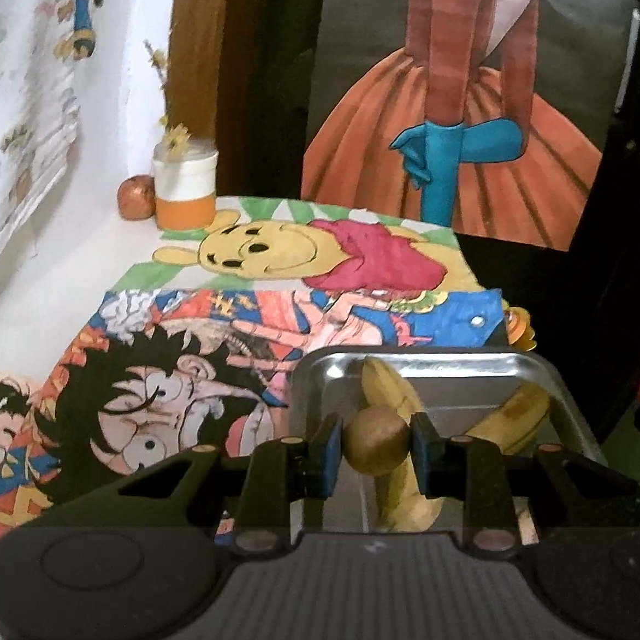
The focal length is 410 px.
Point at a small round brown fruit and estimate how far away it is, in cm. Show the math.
Location: (376, 440)
Opposite edges: (351, 466), (400, 417)
Size in pixels = √((400 - 351)² + (466 - 417)²) = 69 px
Actual size ≈ 2.4 cm
Depth = focal length × actual size / size in pixels = 410 × 2.4 / 69 = 14.3 cm
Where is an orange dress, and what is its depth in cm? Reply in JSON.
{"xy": [531, 198], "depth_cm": 75.9}
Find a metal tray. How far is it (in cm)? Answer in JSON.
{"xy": [461, 383], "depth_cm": 30.0}
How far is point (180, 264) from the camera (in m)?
0.391
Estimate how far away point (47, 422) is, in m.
0.203
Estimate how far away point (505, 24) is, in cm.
55.2
